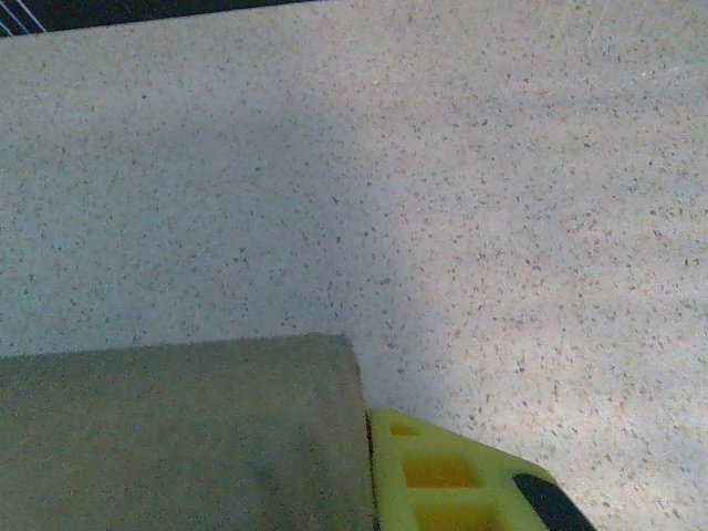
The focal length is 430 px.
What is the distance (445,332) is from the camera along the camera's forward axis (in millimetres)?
281

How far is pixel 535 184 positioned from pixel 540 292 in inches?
3.24

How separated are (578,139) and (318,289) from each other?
0.22m

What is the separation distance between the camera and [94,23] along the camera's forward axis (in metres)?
0.43

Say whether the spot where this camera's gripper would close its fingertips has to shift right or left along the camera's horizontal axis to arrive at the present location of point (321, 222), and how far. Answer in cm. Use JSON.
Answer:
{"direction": "left", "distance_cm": 2.7}

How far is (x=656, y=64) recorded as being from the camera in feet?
1.10

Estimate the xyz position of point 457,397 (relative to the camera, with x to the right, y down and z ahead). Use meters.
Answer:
(0.063, 0.079, 0.266)

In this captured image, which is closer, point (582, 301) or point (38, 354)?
point (582, 301)

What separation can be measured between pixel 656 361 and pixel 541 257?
0.09m

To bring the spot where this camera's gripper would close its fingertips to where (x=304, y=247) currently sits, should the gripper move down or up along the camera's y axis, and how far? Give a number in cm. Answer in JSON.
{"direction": "up", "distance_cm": 5.1}

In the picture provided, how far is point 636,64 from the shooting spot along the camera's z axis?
1.109 ft

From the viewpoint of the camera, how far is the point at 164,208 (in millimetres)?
342

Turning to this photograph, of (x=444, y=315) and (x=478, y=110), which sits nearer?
(x=444, y=315)

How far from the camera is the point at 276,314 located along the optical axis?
0.982 feet

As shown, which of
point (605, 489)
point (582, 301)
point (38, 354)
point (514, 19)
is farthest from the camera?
point (514, 19)

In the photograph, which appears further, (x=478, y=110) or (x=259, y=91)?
(x=259, y=91)

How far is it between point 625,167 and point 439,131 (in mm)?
136

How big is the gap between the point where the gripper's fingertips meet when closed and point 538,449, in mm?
202

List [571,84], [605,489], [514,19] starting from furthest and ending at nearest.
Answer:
1. [514,19]
2. [571,84]
3. [605,489]

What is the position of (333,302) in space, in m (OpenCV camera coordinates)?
(-0.015, 0.022, 0.298)

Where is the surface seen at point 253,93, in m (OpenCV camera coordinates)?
(-0.088, -0.153, 0.373)

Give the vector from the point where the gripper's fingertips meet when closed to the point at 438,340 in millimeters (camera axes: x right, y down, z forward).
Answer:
(52, 11, 187)

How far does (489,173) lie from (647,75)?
152 millimetres

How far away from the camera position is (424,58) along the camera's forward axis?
365 mm

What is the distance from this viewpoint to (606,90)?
1.092 feet

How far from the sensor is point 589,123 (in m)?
0.32

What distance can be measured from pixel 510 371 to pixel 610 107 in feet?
0.72
